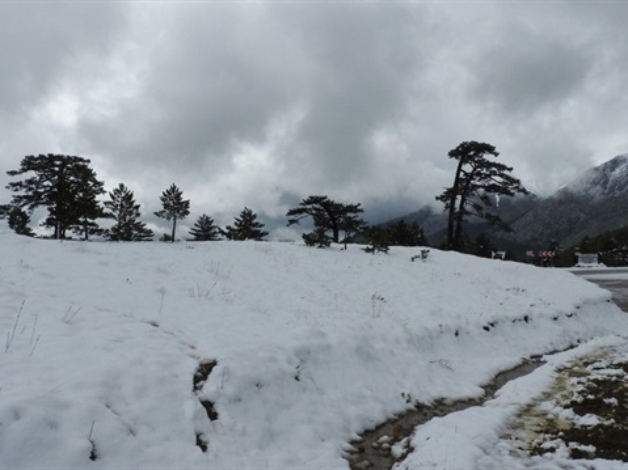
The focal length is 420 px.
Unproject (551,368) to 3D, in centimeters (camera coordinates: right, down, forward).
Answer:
(564, 318, 999)

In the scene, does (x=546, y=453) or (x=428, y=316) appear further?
(x=428, y=316)

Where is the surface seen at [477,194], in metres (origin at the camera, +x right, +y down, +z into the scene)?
(13.02, -3.23, 33.35)

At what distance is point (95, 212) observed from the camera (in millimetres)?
40551

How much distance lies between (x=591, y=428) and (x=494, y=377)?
10.6ft

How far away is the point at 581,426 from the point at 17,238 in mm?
19425

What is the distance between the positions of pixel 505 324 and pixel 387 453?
7.93 meters

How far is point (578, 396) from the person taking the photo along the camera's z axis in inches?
315

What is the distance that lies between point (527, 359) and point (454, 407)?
14.4 feet

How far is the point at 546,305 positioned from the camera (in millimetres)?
15268

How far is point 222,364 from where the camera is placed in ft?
22.1

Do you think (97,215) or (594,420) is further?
(97,215)

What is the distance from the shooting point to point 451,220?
3390 cm

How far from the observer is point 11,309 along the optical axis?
764cm

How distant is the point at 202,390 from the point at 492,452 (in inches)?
168

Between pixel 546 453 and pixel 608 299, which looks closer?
pixel 546 453

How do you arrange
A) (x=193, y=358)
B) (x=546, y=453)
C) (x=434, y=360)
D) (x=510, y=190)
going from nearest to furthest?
(x=546, y=453) → (x=193, y=358) → (x=434, y=360) → (x=510, y=190)

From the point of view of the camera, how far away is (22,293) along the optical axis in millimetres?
8634

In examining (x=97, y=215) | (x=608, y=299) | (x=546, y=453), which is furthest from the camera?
(x=97, y=215)

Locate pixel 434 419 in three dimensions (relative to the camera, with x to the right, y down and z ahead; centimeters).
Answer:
(204, 313, 710)

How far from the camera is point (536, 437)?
251 inches

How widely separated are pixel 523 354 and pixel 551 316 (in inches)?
145

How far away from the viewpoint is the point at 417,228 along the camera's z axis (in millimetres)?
79411
